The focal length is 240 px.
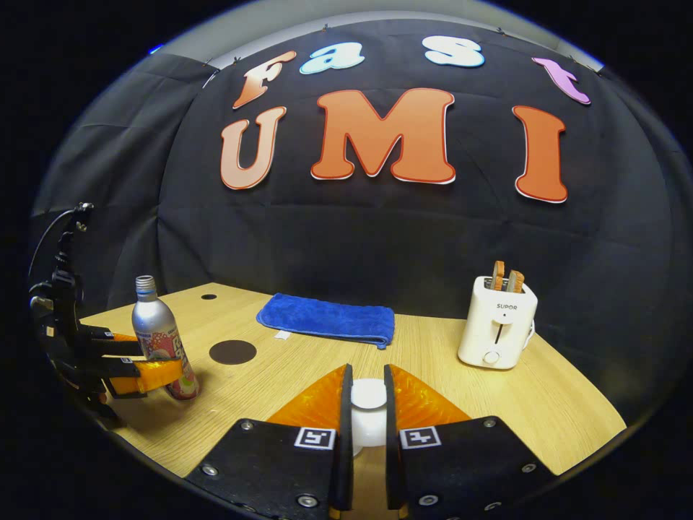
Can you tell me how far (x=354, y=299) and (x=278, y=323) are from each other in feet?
0.77

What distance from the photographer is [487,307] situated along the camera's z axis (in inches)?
12.97

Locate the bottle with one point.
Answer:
[153, 326]

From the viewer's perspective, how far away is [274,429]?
6.5 cm

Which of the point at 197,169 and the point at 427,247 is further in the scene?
the point at 197,169

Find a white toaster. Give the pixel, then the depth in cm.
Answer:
(497, 329), 31.4 cm

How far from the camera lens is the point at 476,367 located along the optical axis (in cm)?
34.5

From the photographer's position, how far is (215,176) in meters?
0.74

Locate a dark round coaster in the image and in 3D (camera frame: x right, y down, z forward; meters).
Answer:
(232, 352), at (-0.238, 0.211, 0.398)

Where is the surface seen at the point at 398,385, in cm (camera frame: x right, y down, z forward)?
(2.8, 8.1, 11.1)

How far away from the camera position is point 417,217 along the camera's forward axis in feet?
1.78

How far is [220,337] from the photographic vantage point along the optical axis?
45.4 centimetres

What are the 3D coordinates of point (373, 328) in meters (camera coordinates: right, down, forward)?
(0.061, 0.181, 0.510)

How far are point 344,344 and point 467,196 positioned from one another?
48.5 centimetres

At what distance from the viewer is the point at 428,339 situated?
48.8 centimetres

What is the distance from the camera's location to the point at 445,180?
1.608 ft

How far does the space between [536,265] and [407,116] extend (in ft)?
1.82

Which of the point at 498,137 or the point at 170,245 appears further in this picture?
the point at 170,245

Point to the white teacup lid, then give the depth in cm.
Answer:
[368, 397], 10.4 cm

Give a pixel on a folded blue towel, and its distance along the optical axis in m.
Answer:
(328, 318), 0.570 m

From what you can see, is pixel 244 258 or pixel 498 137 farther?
pixel 244 258

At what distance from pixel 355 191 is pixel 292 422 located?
1.908 ft
